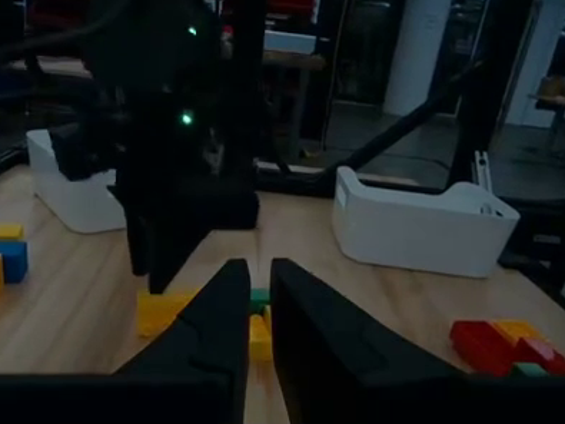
Please report the distance between the lens and the spot at column 57, row 15.
a. 3.19 meters
b. 2.20 meters

a

what is distance of the spot at column 185, row 9 to the camera
a. 0.23 meters
b. 0.12 meters
c. 0.46 meters
d. 0.06 meters

a

Estimate how far from the lens the spot at column 106, row 312 is.
a. 0.25 meters
b. 0.39 meters

b

